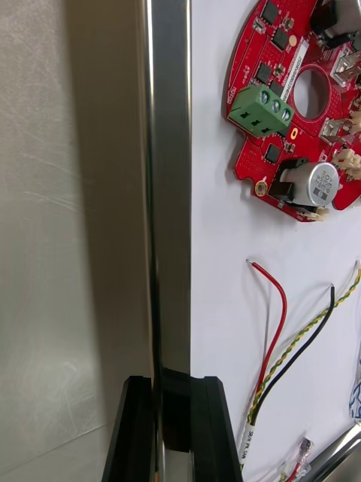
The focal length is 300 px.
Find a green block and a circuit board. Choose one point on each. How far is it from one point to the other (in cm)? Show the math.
Green block: at (259, 111), depth ~ 10.2 cm
Circuit board: at (256, 47), depth ~ 10.5 cm
Difference in the image plane ~ 2.4 cm
Depth difference = 10.5 - 10.2 = 0.3 cm
Total distance = sqrt(difference in the image plane**2 + depth difference**2) = sqrt(2.4**2 + 0.3**2) = 2.4 cm
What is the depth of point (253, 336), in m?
0.155
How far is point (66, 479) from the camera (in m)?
0.116
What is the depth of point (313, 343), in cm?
19.2
